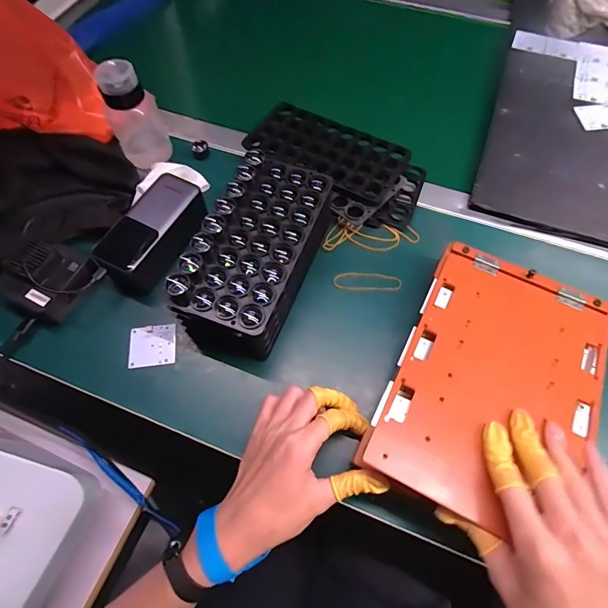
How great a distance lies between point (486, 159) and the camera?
48.5 cm

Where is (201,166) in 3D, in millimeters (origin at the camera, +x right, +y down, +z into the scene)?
(-139, -186, 514)

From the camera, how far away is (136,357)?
388 mm

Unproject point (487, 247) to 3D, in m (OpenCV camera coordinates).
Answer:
(0.217, -0.067, 0.448)

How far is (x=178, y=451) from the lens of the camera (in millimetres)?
552

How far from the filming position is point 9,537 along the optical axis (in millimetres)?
399

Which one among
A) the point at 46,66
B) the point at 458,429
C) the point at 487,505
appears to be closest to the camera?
the point at 487,505

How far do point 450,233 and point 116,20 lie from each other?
65.3 cm

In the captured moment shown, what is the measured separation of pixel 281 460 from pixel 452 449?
13.3cm

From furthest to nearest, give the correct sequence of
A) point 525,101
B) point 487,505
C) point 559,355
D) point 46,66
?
point 525,101 → point 46,66 → point 559,355 → point 487,505

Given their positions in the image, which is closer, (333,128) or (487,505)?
(487,505)

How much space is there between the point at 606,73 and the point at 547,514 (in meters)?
0.606

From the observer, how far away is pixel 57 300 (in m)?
0.390

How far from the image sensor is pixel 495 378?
32.9 cm

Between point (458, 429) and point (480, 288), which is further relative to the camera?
point (480, 288)

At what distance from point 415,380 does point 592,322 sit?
186mm

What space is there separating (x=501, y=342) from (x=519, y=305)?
4.7 cm

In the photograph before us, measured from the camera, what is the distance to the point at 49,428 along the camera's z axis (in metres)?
0.524

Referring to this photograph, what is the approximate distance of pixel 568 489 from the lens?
0.258m

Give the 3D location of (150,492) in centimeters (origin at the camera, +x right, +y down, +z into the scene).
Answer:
(-21.7, 26.7, 53.7)

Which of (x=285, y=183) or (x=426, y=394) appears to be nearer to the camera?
(x=426, y=394)

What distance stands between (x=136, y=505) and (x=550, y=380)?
0.533 metres

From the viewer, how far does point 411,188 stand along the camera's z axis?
1.538ft
